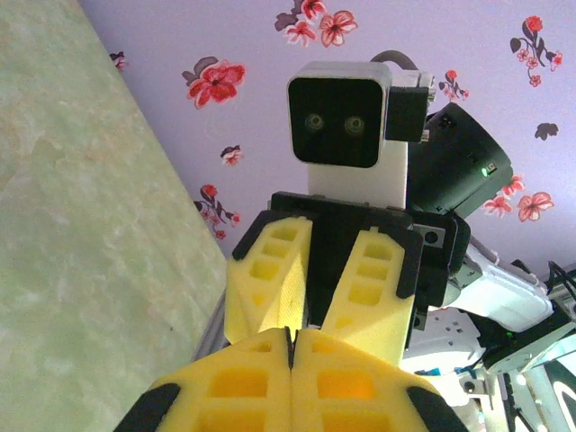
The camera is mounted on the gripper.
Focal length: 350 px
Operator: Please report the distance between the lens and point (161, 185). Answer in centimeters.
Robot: 56.6 cm
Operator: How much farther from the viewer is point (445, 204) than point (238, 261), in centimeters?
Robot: 10.4 cm
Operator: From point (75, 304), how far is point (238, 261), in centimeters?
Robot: 24.6 cm
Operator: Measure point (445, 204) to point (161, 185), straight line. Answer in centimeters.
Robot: 45.2 cm
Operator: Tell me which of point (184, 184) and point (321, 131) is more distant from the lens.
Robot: Point (184, 184)
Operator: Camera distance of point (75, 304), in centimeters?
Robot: 30.7 cm
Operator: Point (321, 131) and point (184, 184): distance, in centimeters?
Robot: 59.5 cm
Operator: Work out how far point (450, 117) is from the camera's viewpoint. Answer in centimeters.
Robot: 23.6 cm
